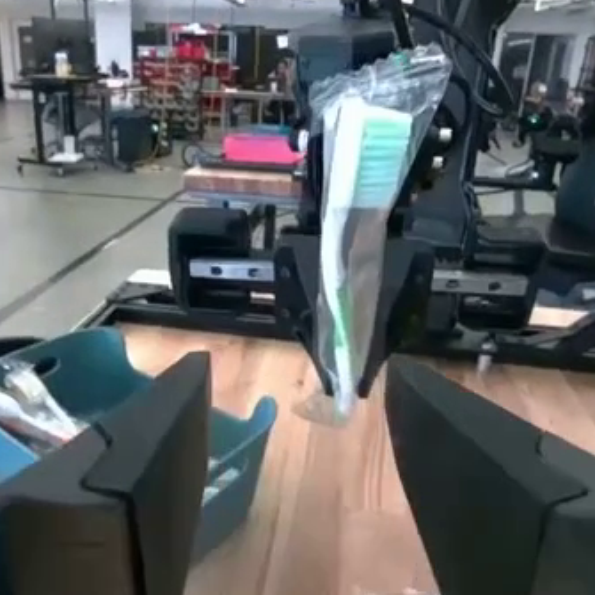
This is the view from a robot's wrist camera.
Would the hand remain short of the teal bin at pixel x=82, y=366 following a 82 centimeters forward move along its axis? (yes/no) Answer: no
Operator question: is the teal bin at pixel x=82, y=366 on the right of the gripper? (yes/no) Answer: no
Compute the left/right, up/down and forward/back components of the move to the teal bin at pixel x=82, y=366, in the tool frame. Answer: 15.0 centimeters to the left / 16.5 centimeters down / 32.7 centimeters forward
